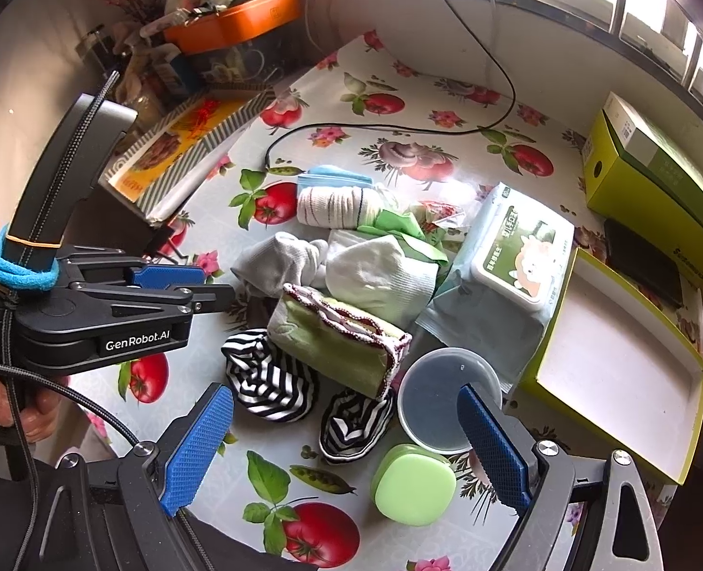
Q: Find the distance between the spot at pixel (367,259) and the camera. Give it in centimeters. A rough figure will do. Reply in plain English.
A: From where the picture was taken, the spot at pixel (367,259) is about 23 centimeters away.
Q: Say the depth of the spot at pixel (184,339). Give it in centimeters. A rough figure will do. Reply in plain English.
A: The distance from the camera to the spot at pixel (184,339) is 13 centimeters.
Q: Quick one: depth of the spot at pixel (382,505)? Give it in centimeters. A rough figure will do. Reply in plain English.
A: The z-distance from the camera to the spot at pixel (382,505) is 15 centimeters.
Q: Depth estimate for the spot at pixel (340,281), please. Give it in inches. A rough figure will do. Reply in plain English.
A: In this image, the depth of the spot at pixel (340,281) is roughly 10 inches.
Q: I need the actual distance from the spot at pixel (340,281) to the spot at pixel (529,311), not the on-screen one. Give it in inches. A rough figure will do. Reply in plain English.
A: The vector from the spot at pixel (340,281) to the spot at pixel (529,311) has a length of 6 inches.
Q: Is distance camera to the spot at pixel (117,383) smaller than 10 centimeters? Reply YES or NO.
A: NO
